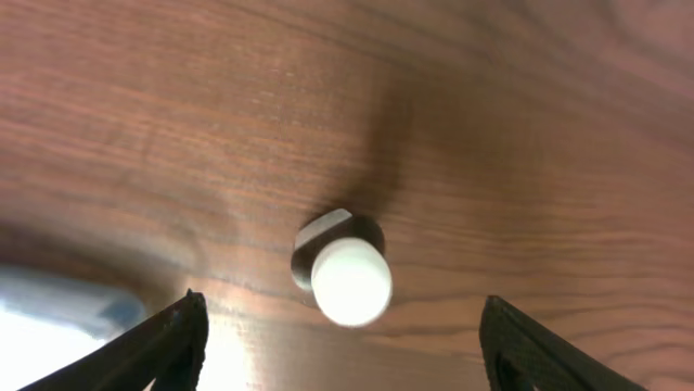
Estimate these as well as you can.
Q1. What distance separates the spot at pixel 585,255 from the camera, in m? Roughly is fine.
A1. around 0.26 metres

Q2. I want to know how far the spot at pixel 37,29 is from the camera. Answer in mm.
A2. around 218 millimetres

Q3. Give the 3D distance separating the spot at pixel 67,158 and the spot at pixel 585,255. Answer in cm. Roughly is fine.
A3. around 37 centimetres

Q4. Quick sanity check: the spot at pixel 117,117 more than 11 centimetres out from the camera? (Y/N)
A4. Y

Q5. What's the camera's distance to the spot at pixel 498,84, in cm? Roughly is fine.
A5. around 25 centimetres

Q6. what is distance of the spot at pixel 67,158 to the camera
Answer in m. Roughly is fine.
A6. around 0.22 metres

